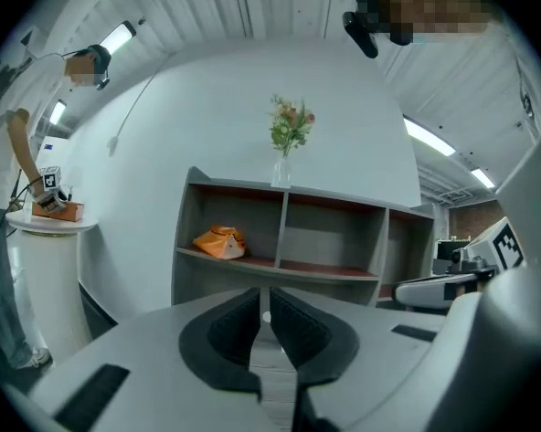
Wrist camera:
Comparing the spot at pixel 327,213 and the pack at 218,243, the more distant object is the spot at pixel 327,213.
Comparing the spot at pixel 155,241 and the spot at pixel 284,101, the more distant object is the spot at pixel 155,241.
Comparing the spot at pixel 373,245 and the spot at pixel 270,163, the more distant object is the spot at pixel 270,163.
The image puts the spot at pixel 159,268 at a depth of 50.5 cm.
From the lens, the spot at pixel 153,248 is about 51.8 cm away.
